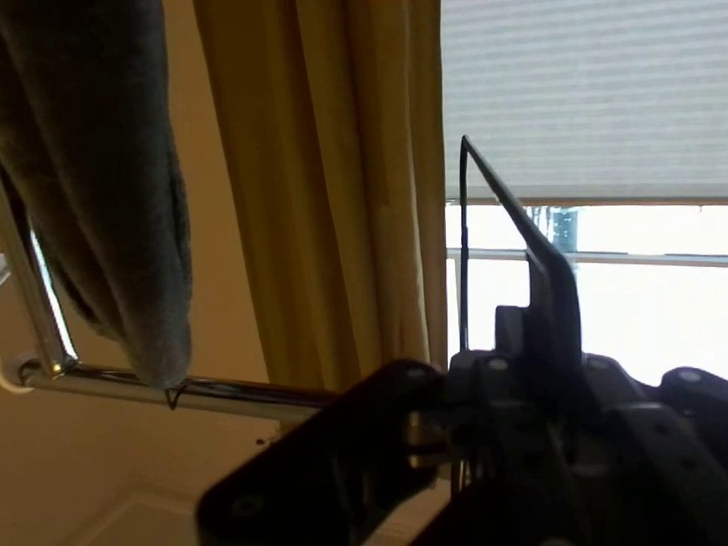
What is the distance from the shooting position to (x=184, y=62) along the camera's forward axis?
4.175 feet

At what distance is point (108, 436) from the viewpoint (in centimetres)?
176.6

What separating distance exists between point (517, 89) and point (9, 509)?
166.0 cm

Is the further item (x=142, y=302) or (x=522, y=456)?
(x=142, y=302)

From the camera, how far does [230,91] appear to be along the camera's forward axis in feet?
4.023

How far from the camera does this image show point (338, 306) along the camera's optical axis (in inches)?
53.39

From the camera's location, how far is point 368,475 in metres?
0.103

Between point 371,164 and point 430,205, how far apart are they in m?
0.156

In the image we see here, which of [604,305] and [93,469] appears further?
[93,469]

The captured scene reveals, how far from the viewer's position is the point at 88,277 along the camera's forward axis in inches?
6.98

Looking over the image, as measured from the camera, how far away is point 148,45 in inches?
6.08

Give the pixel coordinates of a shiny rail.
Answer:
(251,398)

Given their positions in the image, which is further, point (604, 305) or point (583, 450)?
point (604, 305)

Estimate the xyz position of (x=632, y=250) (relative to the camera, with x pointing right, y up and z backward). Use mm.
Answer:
(606, 51, -1208)

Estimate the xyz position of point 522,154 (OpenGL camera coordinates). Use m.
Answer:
(0.335, 0.250, -1.145)

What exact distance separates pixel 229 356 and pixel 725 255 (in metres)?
1.267

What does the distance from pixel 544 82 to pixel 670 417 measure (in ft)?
3.619

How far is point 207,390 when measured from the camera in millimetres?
410
